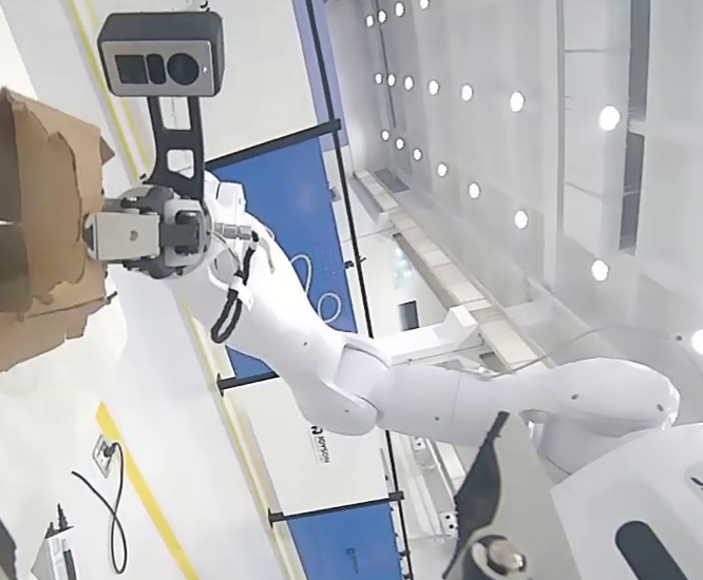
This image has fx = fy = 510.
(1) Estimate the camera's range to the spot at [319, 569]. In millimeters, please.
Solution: About 3915 millimeters
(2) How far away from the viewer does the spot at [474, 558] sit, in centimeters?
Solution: About 7.8 centimeters
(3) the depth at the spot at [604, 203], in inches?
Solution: About 217.6 inches
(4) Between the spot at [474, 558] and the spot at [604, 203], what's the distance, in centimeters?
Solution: About 597.0 centimeters
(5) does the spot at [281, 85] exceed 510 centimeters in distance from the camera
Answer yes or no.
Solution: No
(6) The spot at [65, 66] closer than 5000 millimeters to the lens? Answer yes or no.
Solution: Yes
